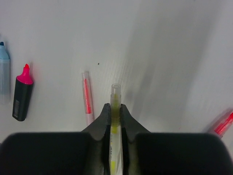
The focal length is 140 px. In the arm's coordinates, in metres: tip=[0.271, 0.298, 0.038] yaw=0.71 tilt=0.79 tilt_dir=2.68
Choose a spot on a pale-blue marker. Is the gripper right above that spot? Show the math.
Pale-blue marker: pixel (3, 75)
Where the gripper would land: (116, 107)
Offset right in the picture ≈ -0.203 m
Offset up in the picture ≈ 0.031 m
Picture right, in the arm's axes = (cos(yaw), sin(yaw)) = (cos(0.71), sin(0.71)) = (0.758, 0.652)
Picture up, in the arm's axes = (-sin(yaw), cos(yaw)) = (-0.652, 0.758)
Move = offset right * picture right + offset up * picture up = -0.203 * (0.758, 0.652) + 0.031 * (-0.652, 0.758) = (-0.174, -0.109) m
New position = tip + move = (0.271, 0.298) + (-0.174, -0.109) = (0.097, 0.189) m
Distance to move = sqrt((-0.174)^2 + (-0.109)^2) = 0.205 m
Lined up (within 0.02 m)? 0.205 >= 0.02, so no
